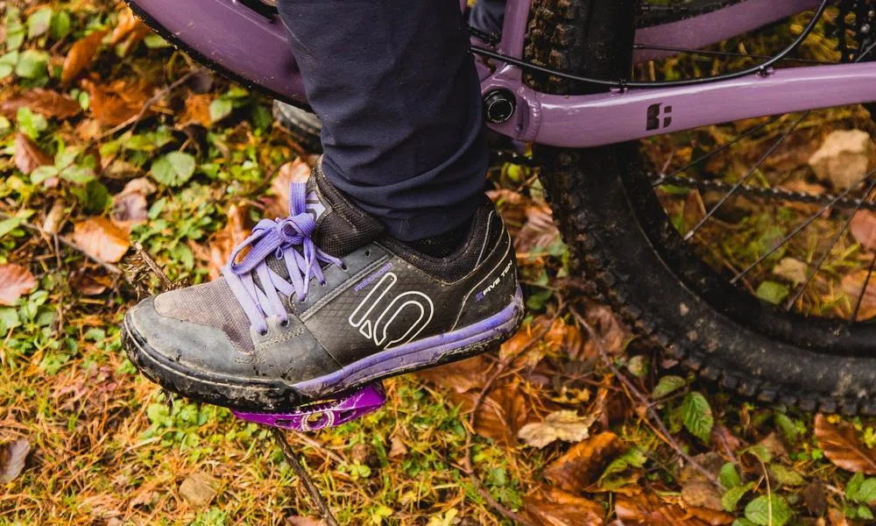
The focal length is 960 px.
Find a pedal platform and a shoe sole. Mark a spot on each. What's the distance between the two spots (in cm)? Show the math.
Pedal platform: at (324, 410), depth: about 67.5 cm
Shoe sole: at (325, 383), depth: about 66.1 cm
Offset across the image: about 2.1 cm
Depth offset = 67.5 - 66.1 = 1.4 cm
Total distance = sqrt(offset across the image^2 + depth offset^2) = sqrt(2.1^2 + 1.4^2) = 2.5 cm
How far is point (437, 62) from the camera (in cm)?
57.2
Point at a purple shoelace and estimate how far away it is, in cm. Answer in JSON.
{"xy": [284, 249], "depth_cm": 65.0}
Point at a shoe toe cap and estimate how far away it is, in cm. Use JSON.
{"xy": [180, 343], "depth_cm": 64.4}
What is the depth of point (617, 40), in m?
0.645
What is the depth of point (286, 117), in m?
0.912
